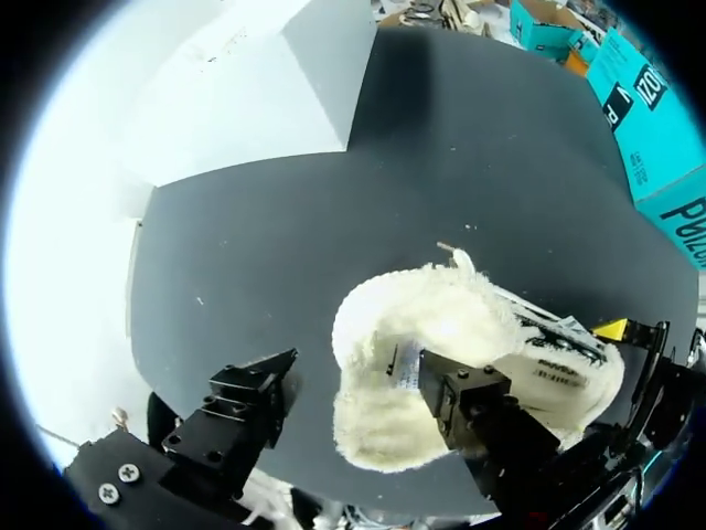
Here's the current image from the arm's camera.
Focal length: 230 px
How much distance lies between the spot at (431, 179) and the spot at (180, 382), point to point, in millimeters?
around 379 mm

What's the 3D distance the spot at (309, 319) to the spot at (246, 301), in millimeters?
around 68 mm

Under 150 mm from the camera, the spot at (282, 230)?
no

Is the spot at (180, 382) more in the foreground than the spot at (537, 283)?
no

